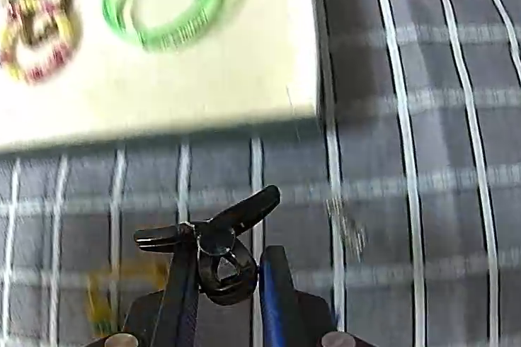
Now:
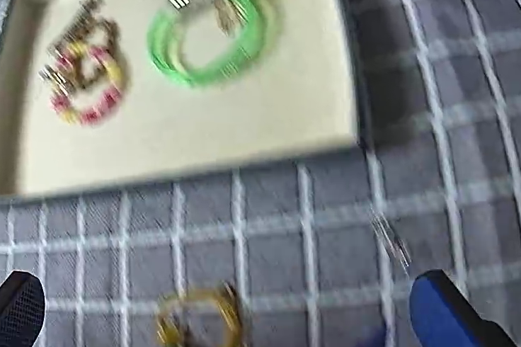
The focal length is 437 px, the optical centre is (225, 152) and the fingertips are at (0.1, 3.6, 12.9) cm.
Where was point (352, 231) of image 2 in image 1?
[304, 211]
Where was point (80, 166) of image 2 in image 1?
[20, 123]
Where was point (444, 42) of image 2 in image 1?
[415, 27]
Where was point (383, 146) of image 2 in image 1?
[343, 126]
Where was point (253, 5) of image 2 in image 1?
out of view
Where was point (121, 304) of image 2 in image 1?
[51, 275]
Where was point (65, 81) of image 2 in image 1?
[14, 37]
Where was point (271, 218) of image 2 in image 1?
[218, 191]
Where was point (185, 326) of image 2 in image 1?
[118, 302]
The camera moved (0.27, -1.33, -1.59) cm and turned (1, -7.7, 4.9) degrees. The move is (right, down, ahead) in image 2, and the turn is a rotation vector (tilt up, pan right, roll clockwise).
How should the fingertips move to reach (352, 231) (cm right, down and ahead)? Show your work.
Same point in image 1: (304, 211)
Lens distortion: too large to triangulate
Depth by eye ≈ 21.9 cm
Right of the camera ≈ 6.6 cm
Down from the camera ≈ 4.1 cm
From the fingertips = (right, down, depth) − fingertips = (6.6, 4.1, 21.9) − (0.1, 3.6, 12.9) = (6.5, 0.5, 9.0) cm
Between the fingers? no
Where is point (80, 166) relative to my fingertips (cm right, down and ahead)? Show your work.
Same point in image 1: (20, 123)
Lens distortion: large, but it mostly cancels out here
With the camera's turn undone = (20, 123) rotated by (-1, 7.7, -4.9) degrees = (87, 146)
Shift in y = 146 − 166 = -20 px
Pixels from centre = 146 − 152 = -6 px
Depth = (focal length × move down − pixels from centre × move ahead) ÷ shift = (437 × (-1.33) − (-6) × (-1.59)) ÷ (-20) = (-581.21 − 9.54) ÷ (-20) = -590.75 ÷ (-20) = 29.5 cm
Right of the camera ≈ -10.3 cm
Down from the camera ≈ 1.0 cm
From the fingertips = (right, down, depth) − fingertips = (-10.3, 1.0, 29.5) − (0.1, 3.6, 12.9) = (-10.4, -2.6, 16.6) cm
Between the fingers? no
